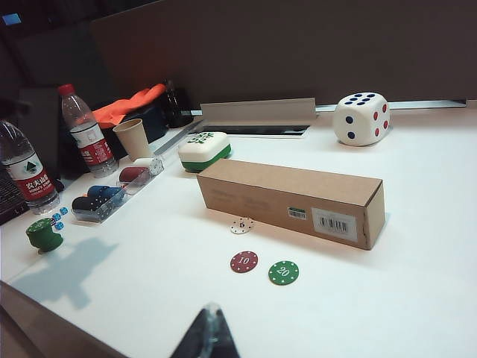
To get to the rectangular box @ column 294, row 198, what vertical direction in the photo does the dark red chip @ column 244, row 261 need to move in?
up
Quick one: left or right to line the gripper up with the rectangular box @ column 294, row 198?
right
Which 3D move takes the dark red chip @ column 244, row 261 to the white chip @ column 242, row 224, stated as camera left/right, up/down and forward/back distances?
0.2 centimeters to the left / 4.0 centimeters up / 7.1 centimeters forward
